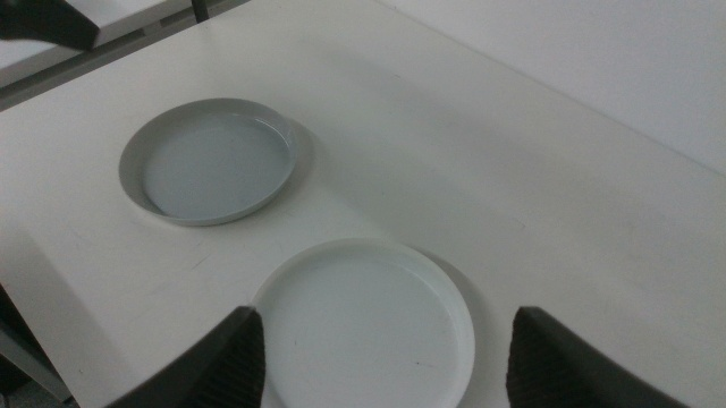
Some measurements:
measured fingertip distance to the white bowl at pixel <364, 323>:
326 mm.
